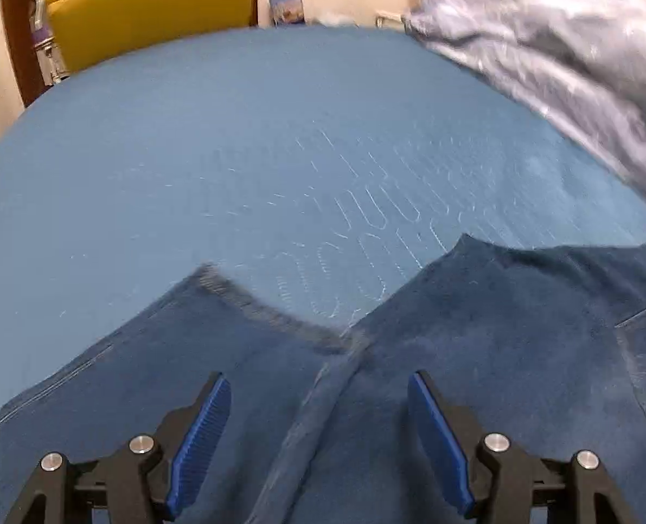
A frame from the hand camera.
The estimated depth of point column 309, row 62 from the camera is 68 centimeters.
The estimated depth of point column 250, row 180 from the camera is 33 centimeters.
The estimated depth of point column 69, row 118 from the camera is 52 centimeters.
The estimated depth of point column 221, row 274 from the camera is 25 centimeters.
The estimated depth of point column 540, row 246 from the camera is 30 centimeters.
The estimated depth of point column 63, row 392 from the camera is 16 centimeters.
